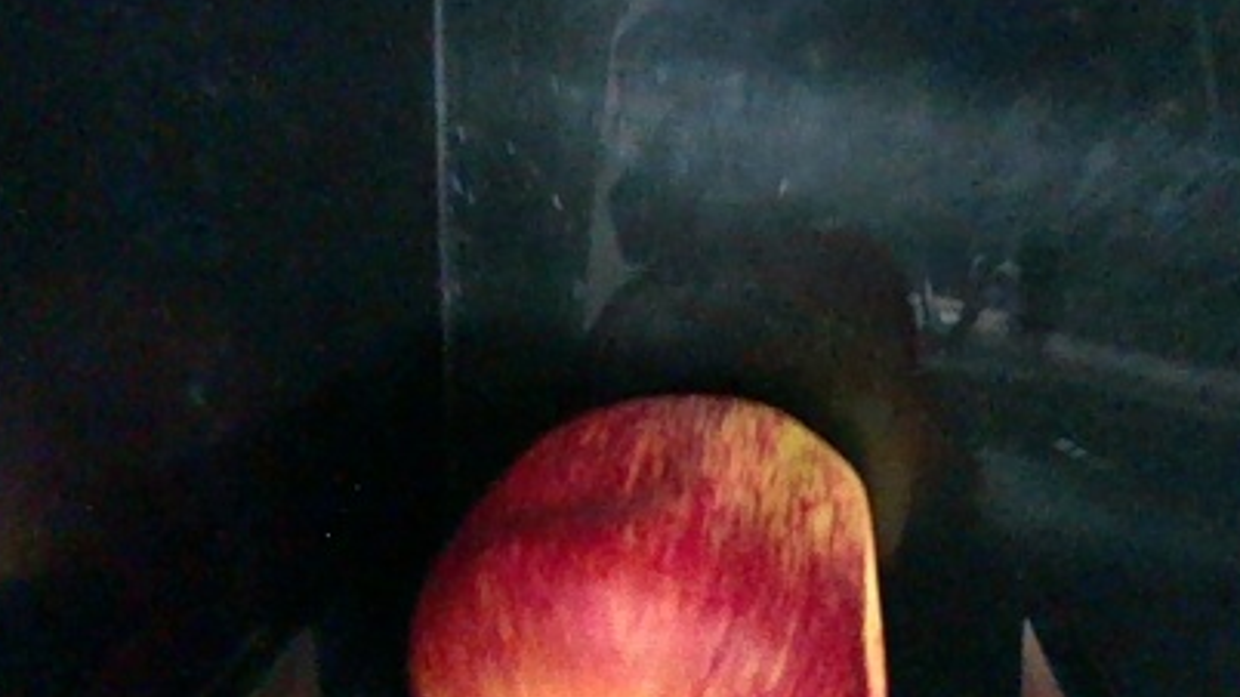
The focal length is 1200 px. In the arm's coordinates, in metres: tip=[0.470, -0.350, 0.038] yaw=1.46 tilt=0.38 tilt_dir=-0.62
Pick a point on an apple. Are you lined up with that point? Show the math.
Apple: pixel (649, 661)
Going straight down, the gripper lands at: (678, 650)
Gap right in the picture: about 0.000 m
Gap up in the picture: about 0.010 m
Picture right, in the arm's axes = (cos(yaw), sin(yaw)) = (cos(1.46), sin(1.46)) = (0.111, 0.994)
Picture up, in the arm's axes = (-sin(yaw), cos(yaw)) = (-0.994, 0.111)
Move = gap right * picture right + gap up * picture up = 0.000 * (0.111, 0.994) + 0.010 * (-0.994, 0.111) = (-0.010, 0.001) m
Goal = tip + move = (0.470, -0.350) + (-0.010, 0.001) = (0.460, -0.349) m
Distance to move = sqrt((-0.010)^2 + 0.001^2) = 0.010 m
Lined up (within 0.02 m)? 0.010 < 0.02, so yes
